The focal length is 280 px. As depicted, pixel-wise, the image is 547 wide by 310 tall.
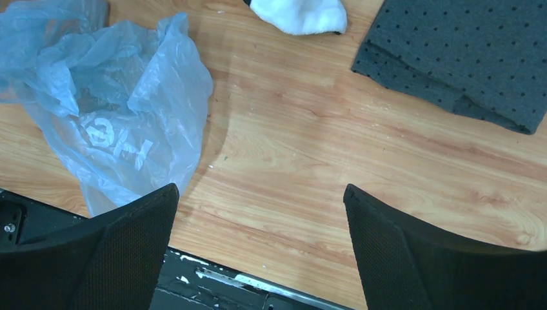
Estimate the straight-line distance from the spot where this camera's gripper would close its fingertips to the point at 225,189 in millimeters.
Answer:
262

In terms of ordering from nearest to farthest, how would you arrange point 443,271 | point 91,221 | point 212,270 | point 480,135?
point 443,271, point 91,221, point 480,135, point 212,270

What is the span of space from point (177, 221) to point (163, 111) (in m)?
0.17

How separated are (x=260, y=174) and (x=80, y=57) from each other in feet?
0.87

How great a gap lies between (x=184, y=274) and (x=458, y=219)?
395mm

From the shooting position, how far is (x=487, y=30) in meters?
0.32

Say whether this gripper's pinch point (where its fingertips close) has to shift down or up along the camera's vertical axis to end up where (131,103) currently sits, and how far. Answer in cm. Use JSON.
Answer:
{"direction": "up", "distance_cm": 7.7}

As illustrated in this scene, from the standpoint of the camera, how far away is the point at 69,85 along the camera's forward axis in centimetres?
30.6

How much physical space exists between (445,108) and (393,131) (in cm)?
6.5

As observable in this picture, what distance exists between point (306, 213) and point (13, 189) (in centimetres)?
47.4

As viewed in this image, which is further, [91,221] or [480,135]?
[480,135]

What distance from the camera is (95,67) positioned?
353 millimetres

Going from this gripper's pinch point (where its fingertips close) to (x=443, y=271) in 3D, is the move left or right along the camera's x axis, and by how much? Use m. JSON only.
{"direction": "right", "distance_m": 0.046}

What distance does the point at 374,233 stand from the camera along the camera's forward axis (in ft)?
0.34

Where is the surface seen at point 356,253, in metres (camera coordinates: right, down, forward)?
(0.039, 0.046, 0.126)

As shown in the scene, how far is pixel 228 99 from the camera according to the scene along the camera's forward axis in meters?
0.39

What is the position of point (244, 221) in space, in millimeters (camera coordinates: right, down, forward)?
(-39, 99, 401)

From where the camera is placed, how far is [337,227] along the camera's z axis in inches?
15.15

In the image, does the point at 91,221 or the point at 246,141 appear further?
the point at 246,141

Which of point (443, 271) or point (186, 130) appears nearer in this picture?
point (443, 271)

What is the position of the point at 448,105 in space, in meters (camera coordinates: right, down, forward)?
(0.214, -0.057, 0.330)

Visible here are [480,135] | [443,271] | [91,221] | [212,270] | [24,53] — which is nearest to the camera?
[443,271]

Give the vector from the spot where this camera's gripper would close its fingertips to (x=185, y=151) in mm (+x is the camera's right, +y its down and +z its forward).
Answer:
(-106, -22, 213)

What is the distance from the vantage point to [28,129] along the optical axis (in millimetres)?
437

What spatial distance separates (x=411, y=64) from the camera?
32.9 centimetres

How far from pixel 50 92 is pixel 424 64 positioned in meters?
0.45

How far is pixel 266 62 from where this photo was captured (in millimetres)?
383
